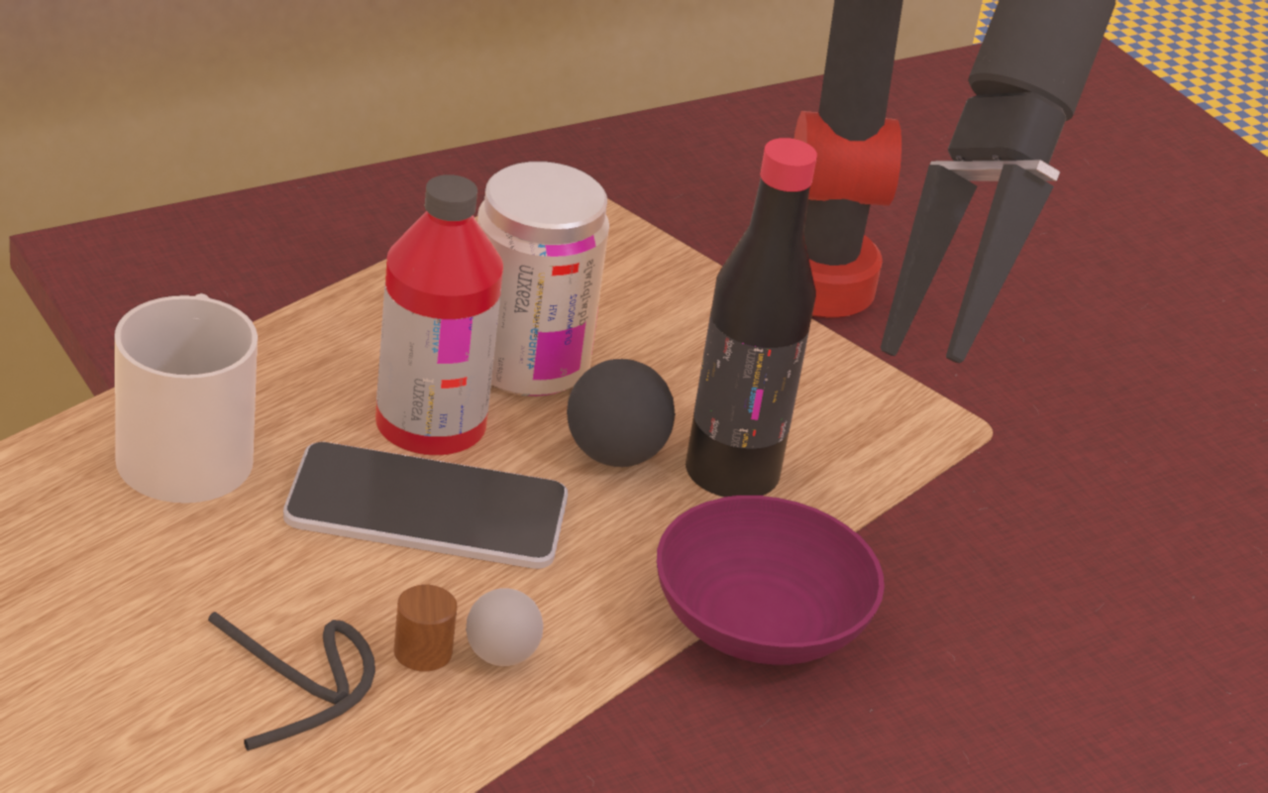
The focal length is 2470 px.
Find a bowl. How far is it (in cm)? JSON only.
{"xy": [769, 578], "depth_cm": 145.1}
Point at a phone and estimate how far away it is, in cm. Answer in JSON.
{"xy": [427, 505], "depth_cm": 146.2}
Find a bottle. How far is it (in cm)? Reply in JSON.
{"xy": [439, 326], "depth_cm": 145.5}
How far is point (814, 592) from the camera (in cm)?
144.3
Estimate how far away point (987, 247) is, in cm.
134.6
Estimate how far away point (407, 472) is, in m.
1.484
